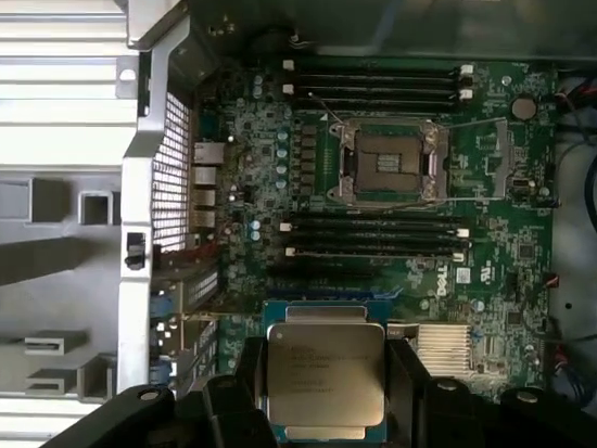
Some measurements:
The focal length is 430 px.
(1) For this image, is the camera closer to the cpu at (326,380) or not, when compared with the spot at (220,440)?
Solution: no
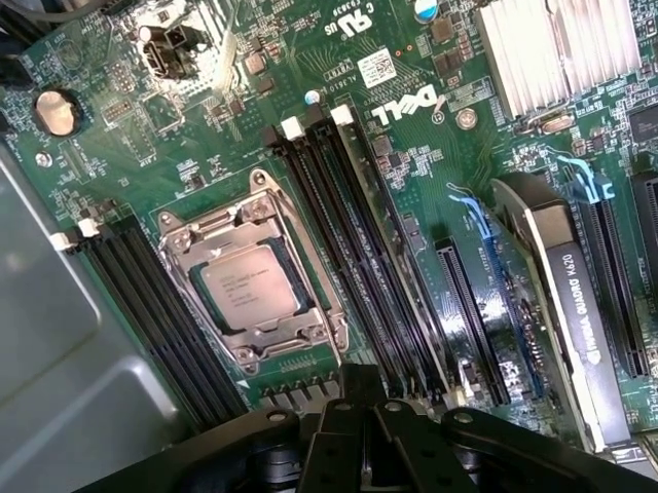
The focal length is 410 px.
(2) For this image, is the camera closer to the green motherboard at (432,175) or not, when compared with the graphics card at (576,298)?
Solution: no
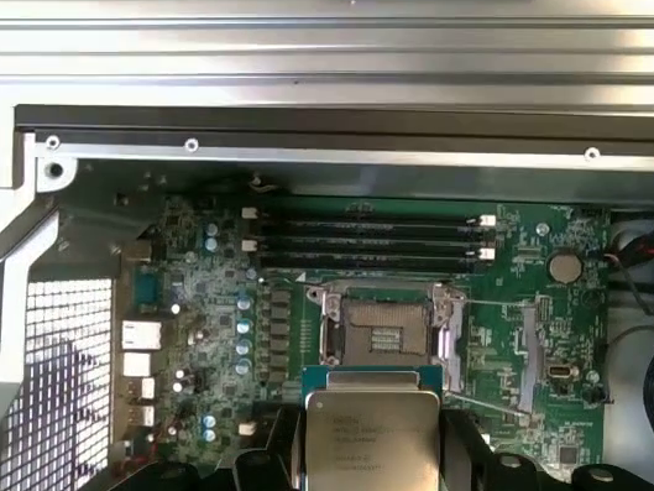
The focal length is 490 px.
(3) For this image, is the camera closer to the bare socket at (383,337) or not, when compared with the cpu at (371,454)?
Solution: no
